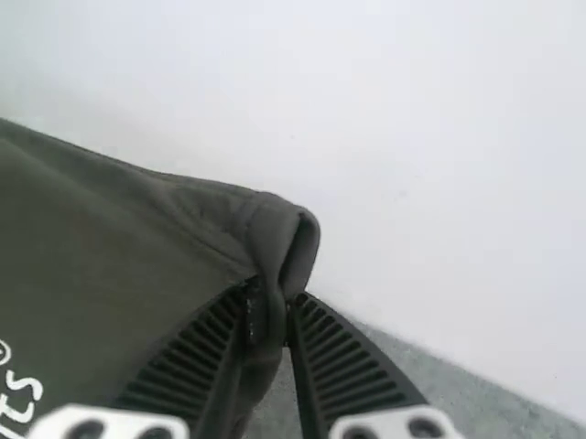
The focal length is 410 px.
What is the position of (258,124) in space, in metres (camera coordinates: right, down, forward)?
(-0.033, -0.073, 0.317)

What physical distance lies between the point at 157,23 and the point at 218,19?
0.048 metres

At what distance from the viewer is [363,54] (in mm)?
305

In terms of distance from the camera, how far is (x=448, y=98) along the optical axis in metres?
0.296

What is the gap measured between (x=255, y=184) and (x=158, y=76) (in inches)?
4.45

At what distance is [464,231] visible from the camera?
0.314 metres

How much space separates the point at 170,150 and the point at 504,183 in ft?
0.841

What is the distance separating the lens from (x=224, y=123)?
12.59 inches

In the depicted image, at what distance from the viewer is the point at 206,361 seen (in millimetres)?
93

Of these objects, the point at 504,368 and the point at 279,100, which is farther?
the point at 504,368

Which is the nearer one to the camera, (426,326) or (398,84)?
(398,84)

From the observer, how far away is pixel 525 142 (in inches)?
11.90

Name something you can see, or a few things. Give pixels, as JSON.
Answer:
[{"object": "olive shirt", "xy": [111, 257]}]

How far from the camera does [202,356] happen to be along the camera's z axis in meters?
0.093

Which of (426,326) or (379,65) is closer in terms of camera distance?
(379,65)

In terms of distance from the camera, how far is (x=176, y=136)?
32.5 cm

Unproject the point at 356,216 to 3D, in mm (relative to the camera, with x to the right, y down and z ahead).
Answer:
(42, -3, 318)

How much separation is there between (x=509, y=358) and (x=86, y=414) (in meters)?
0.363
